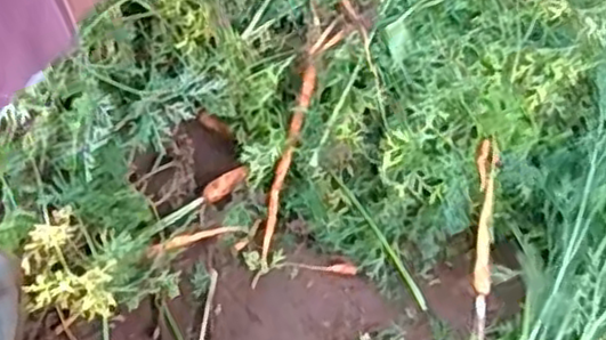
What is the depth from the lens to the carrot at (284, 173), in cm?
67.4
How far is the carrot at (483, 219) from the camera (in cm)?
64.5
